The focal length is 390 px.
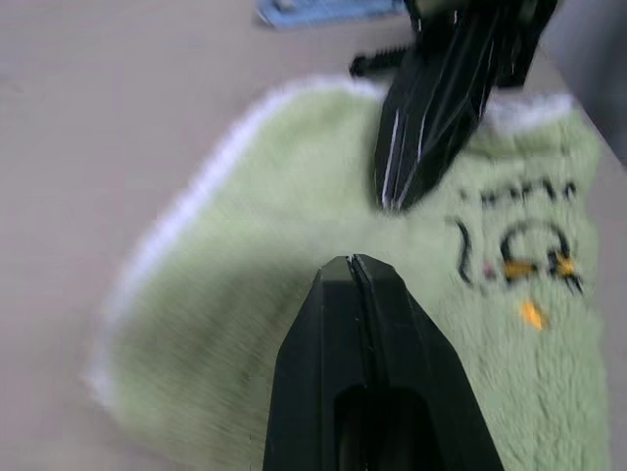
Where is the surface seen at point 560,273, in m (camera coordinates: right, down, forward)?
(0.085, 0.012, 0.132)

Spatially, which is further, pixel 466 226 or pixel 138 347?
pixel 466 226

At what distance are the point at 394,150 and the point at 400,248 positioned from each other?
3.7 cm

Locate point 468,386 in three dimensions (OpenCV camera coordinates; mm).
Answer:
(25, 24, 62)

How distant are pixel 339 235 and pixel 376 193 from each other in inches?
1.15

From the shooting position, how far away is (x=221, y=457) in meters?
0.079

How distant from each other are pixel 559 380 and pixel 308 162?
108 millimetres

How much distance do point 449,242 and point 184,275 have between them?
9.2 centimetres

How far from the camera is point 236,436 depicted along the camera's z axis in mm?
81

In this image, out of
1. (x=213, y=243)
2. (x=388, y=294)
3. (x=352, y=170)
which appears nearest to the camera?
(x=388, y=294)

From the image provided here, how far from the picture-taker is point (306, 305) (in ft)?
0.256

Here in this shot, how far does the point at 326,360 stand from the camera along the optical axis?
6.1 cm

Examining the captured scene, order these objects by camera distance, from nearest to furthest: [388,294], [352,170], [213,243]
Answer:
[388,294] < [213,243] < [352,170]

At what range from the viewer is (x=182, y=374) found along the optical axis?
0.088 metres

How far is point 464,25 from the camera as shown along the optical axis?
0.144 metres

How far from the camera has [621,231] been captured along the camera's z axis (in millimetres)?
143

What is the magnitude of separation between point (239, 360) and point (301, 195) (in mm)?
69

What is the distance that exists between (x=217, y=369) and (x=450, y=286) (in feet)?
0.263

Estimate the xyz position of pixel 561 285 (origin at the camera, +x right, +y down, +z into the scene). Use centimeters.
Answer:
(8.3, 1.6, 12.9)

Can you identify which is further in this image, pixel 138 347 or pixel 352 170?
pixel 352 170

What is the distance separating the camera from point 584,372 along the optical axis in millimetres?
107

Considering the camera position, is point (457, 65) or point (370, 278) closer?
point (370, 278)

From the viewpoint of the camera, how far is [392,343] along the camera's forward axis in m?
0.063
